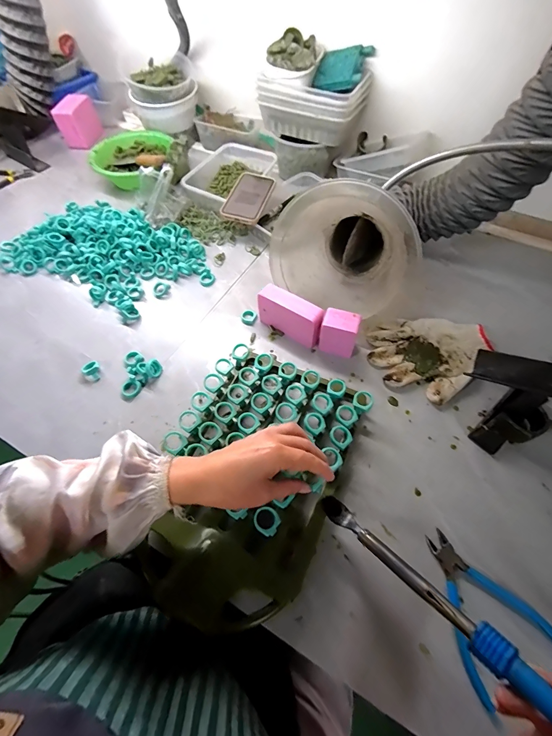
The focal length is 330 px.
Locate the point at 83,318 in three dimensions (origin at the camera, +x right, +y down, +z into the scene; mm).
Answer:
(-348, -89, 600)

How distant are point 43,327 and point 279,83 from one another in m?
0.66

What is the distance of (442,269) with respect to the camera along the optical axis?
2.115 ft

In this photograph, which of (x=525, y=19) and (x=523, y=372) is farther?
(x=525, y=19)

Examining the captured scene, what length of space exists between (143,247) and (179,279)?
0.330ft

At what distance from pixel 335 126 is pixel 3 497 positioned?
32.04 inches

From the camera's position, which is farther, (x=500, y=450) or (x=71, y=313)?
(x=71, y=313)

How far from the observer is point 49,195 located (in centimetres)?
85.1

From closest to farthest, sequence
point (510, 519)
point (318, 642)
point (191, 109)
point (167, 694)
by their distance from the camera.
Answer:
point (167, 694) < point (318, 642) < point (510, 519) < point (191, 109)

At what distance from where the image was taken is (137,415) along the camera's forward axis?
0.49 meters

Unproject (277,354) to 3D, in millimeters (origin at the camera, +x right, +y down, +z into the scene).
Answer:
(3, -22, 546)

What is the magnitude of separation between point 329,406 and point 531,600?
0.31 m

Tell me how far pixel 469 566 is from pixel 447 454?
0.440 ft

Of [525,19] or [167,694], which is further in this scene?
[525,19]

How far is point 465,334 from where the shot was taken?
53.5 centimetres

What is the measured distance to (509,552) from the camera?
15.68 inches

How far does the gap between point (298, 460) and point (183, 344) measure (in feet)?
1.05

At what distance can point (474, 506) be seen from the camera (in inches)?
16.73

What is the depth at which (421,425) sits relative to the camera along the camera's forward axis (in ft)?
1.57

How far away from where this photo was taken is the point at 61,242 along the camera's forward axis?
665 millimetres

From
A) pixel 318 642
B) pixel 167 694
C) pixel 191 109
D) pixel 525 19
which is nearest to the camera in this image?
pixel 167 694

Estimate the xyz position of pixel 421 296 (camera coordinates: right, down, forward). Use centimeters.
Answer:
(27.1, -13.3, 61.8)

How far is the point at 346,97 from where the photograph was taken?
0.65m
